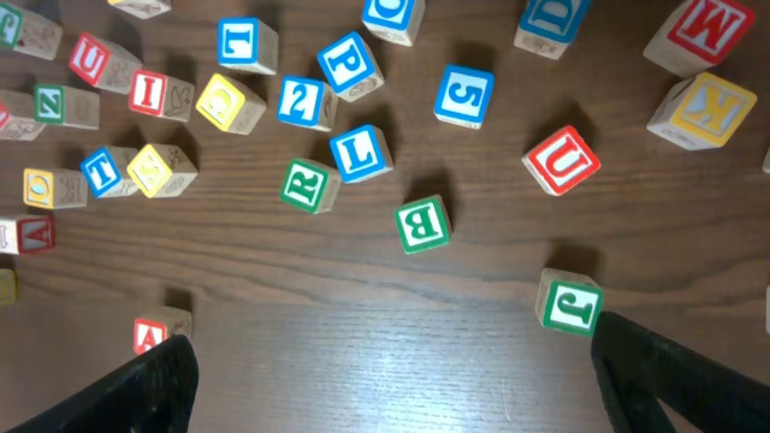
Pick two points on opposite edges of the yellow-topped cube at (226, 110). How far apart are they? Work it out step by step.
Real size: about 3.3 cm
Edges: (217, 125), (243, 85)
Size in the image = sqrt((243 - 217)^2 + (125 - 85)^2) = 48 px
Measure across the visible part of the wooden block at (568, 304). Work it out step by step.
Real size: about 3.6 cm
Edges: (563, 331), (575, 274)
Size in the image = sqrt((575 - 563)^2 + (331 - 274)^2) = 58 px
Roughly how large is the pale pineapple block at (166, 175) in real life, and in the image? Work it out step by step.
Real size: about 4.2 cm
Edges: (141, 150), (182, 191)
Size in the image = sqrt((182 - 141)^2 + (191 - 150)^2) = 58 px
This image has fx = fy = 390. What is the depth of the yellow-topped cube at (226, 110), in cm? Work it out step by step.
Depth = focal length * real size / size in the image = 390 * 3.3 / 48 = 26.8 cm
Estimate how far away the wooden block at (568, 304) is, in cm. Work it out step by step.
Depth = focal length * real size / size in the image = 390 * 3.6 / 58 = 24.2 cm
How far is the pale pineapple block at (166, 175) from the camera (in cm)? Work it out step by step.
Depth = focal length * real size / size in the image = 390 * 4.2 / 58 = 28.2 cm
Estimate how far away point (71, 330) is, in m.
0.358
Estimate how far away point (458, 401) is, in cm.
28.3
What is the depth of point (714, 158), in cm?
23.3
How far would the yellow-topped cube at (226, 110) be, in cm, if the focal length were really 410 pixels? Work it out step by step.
Depth = focal length * real size / size in the image = 410 * 3.3 / 48 = 28.2 cm
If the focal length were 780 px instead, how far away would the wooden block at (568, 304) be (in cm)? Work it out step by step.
Depth = focal length * real size / size in the image = 780 * 3.6 / 58 = 48.4 cm
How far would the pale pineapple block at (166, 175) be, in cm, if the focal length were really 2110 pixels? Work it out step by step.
Depth = focal length * real size / size in the image = 2110 * 4.2 / 58 = 152.8 cm
